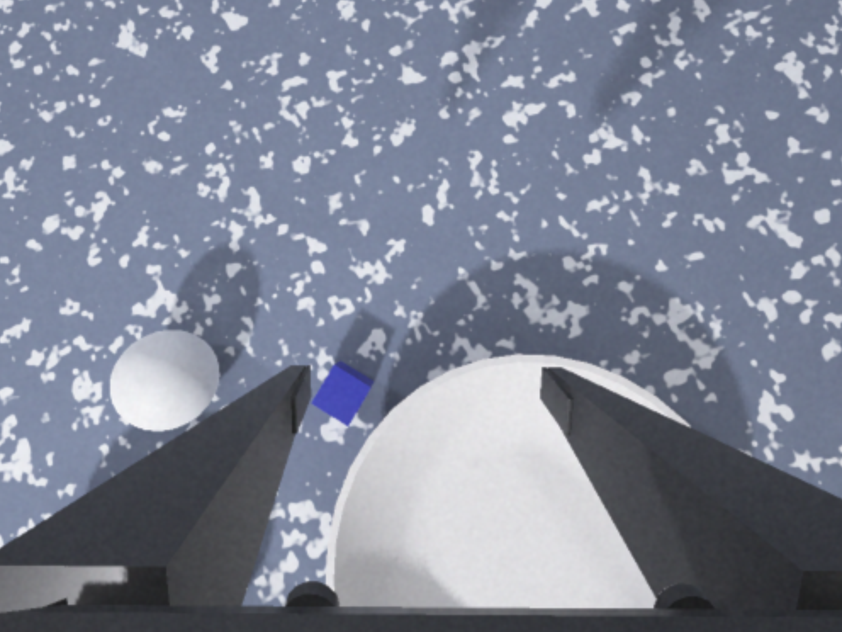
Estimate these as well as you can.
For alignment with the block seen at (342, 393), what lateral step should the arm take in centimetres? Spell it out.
three centimetres to the left
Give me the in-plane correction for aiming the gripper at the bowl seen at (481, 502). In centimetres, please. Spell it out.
three centimetres to the right; nine centimetres down
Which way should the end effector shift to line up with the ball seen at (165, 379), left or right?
left
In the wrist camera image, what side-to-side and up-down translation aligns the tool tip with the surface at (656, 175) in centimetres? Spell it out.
thirteen centimetres to the right; six centimetres up
